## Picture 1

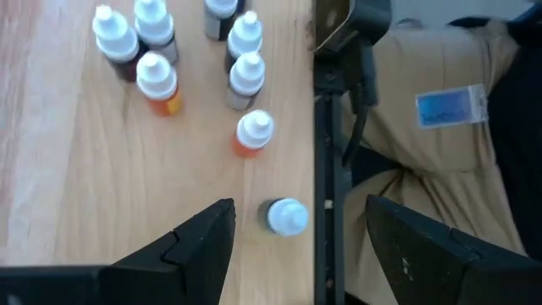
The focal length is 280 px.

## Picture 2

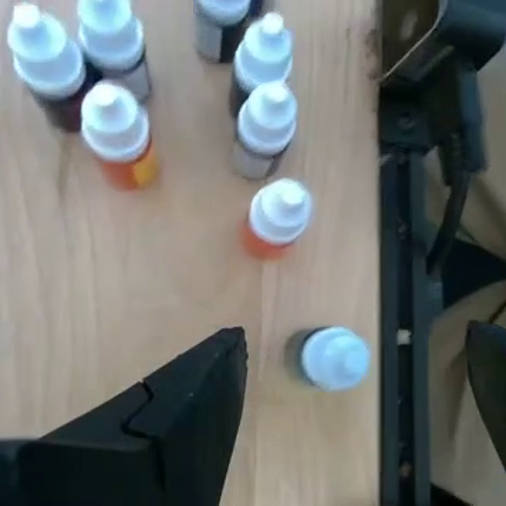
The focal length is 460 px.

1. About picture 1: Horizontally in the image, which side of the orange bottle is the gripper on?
right
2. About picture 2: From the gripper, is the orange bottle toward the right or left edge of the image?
left
